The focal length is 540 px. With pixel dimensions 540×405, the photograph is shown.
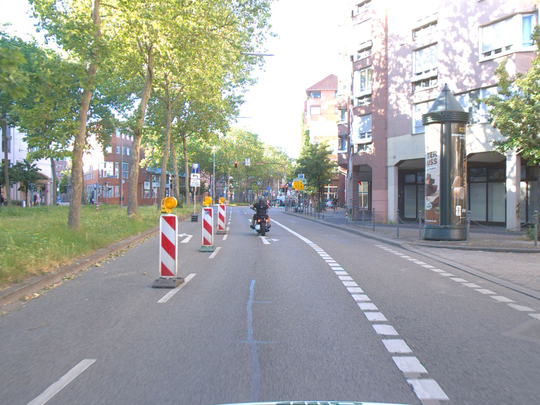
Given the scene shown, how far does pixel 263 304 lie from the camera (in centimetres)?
807

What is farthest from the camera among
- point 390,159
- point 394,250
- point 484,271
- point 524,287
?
point 390,159

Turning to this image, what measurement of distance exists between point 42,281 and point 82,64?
9.69 metres

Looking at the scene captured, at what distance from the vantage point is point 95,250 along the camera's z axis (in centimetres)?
1360

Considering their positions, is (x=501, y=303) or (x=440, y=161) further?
(x=440, y=161)

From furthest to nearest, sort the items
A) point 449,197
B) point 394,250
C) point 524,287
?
point 449,197
point 394,250
point 524,287

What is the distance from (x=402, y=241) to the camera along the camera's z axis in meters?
19.4

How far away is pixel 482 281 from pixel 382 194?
2074 cm

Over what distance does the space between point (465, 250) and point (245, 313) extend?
35.9ft

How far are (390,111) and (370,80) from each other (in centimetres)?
345

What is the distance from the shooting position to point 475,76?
2507 centimetres

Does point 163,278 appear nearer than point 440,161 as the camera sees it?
Yes

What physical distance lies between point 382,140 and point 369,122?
72.6 inches

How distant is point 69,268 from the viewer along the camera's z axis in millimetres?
10728

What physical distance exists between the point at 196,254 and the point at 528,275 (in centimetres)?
834

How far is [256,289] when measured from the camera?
368 inches

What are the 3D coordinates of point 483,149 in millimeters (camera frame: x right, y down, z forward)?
(9781, -2328, 24618)

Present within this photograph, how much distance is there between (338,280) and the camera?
10405mm

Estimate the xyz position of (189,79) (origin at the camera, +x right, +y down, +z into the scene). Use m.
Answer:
(-5.38, -7.83, 36.59)

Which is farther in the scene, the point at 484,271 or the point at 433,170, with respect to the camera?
the point at 433,170

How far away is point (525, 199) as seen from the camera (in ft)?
85.0

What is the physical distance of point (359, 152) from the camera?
33.3 metres

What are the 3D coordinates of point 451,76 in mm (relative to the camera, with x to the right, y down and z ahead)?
(8897, -5926, 26432)
